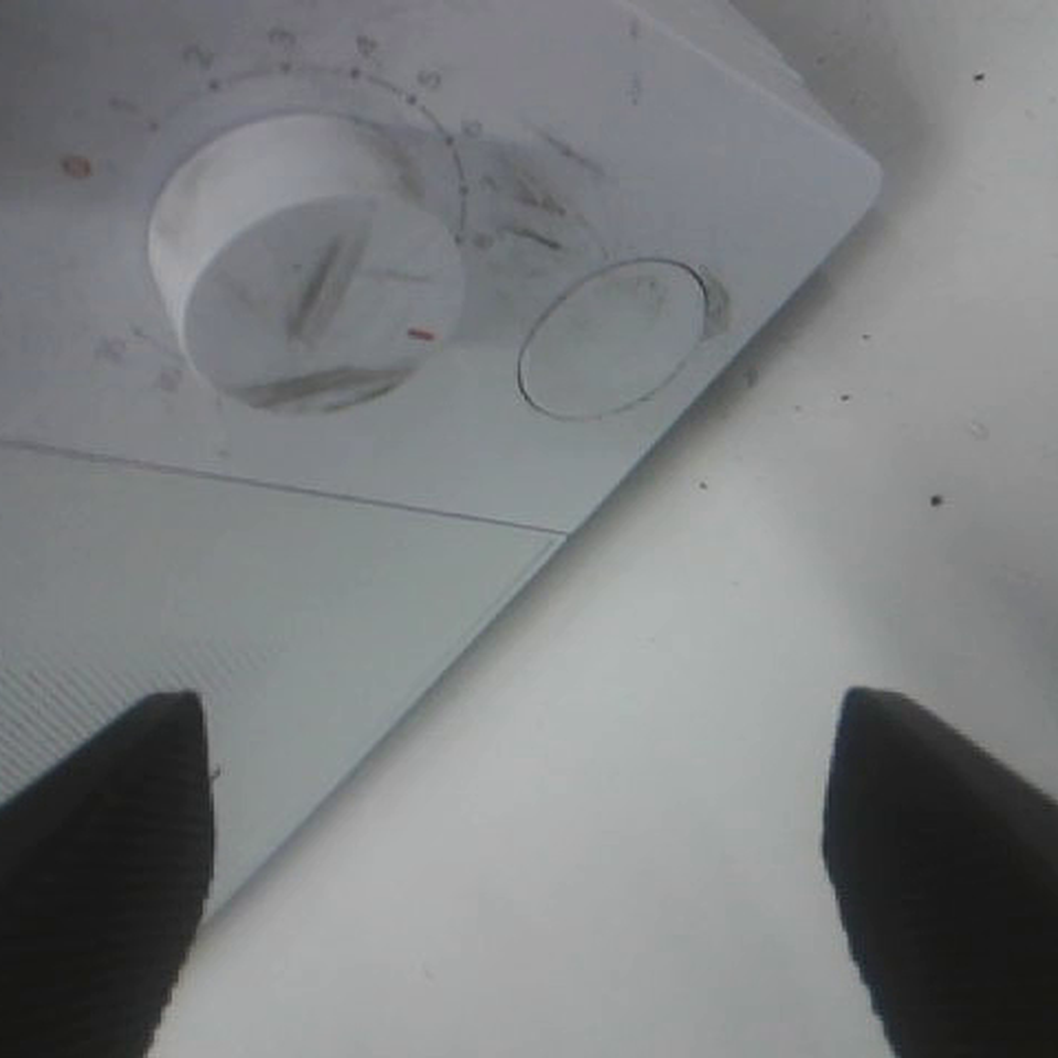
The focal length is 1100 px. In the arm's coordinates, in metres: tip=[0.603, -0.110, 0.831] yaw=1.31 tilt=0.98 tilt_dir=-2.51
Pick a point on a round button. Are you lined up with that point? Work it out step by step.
Round button: pixel (618, 336)
Spot straight below the gripper: (908, 747)
Error right in the image ≈ -0.021 m
Error up in the image ≈ 0.065 m
Image right, in the arm's axes = (cos(yaw), sin(yaw)) = (cos(1.31), sin(1.31)) = (0.258, 0.966)
Image up, in the arm's axes = (-sin(yaw), cos(yaw)) = (-0.966, 0.258)
Move = error right × image right + error up × image up = -0.021 × (0.258, 0.966) + 0.065 × (-0.966, 0.258) = (-0.068, -0.004) m
New position = tip + move = (0.603, -0.110) + (-0.068, -0.004) = (0.535, -0.114) m
Distance to move = √((-0.068)² + (-0.004)²) = 0.068 m
Lined up (within 0.02 m)? 0.068 ≥ 0.02, so no
